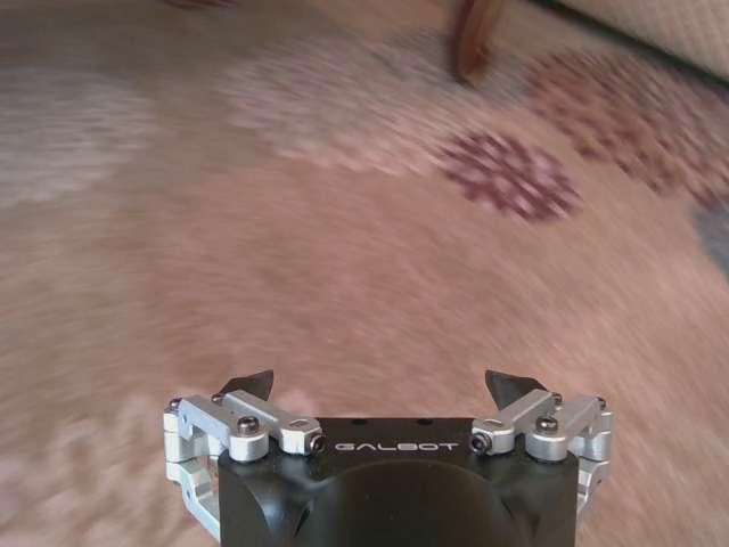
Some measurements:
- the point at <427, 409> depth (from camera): 394mm
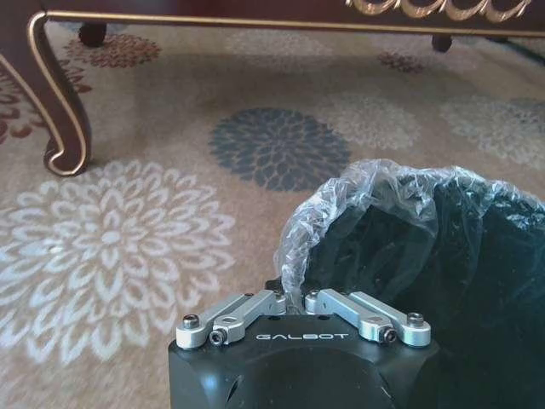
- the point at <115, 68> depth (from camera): 1076mm
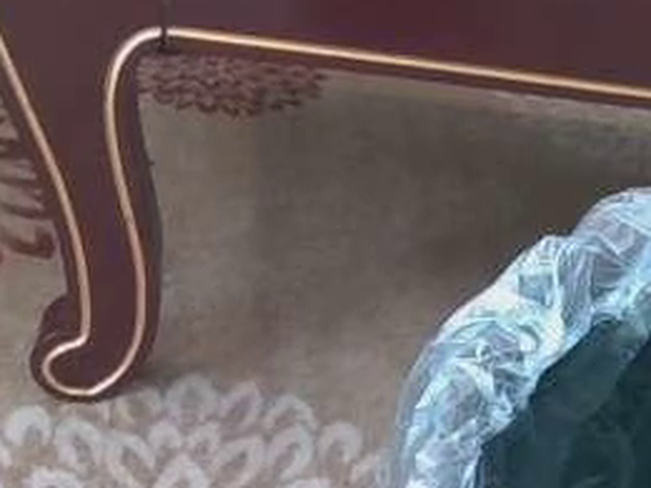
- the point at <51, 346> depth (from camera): 774mm
